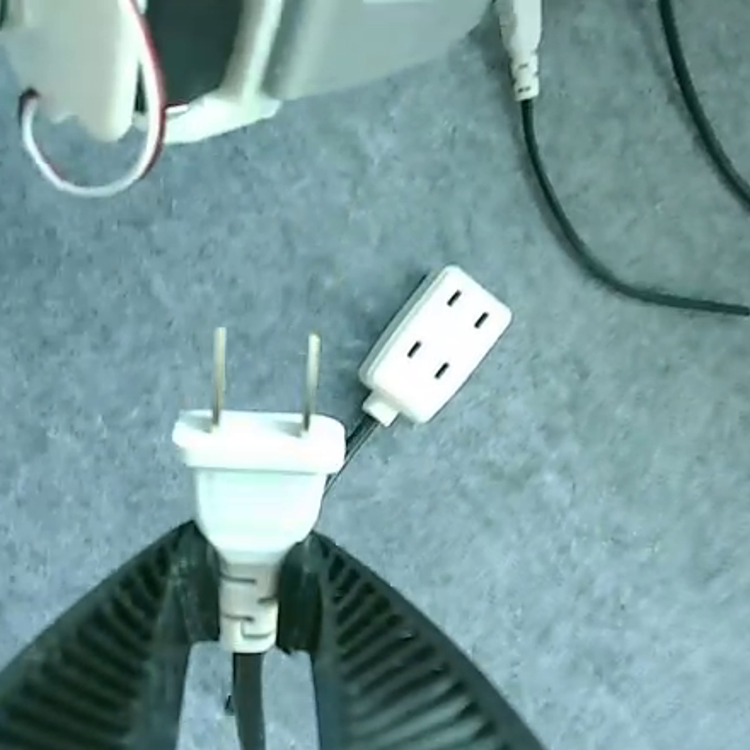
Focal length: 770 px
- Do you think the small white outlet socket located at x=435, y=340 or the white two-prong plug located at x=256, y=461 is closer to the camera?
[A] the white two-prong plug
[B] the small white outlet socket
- [A]
